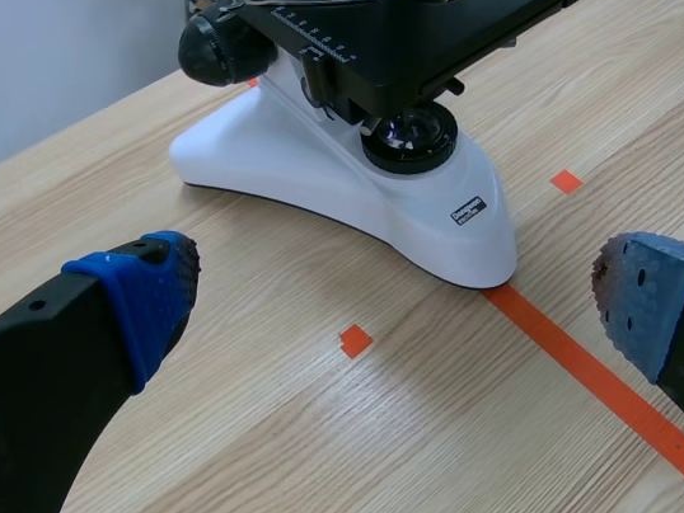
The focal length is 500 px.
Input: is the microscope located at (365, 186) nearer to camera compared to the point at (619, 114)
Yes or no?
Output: yes
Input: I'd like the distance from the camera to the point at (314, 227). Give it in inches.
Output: 15.8 inches
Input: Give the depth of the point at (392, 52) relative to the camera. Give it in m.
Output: 0.215 metres
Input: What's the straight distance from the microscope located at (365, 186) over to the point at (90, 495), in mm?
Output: 260 millimetres
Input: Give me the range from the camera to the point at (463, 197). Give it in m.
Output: 0.323 metres
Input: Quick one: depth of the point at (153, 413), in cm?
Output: 33.3 centimetres
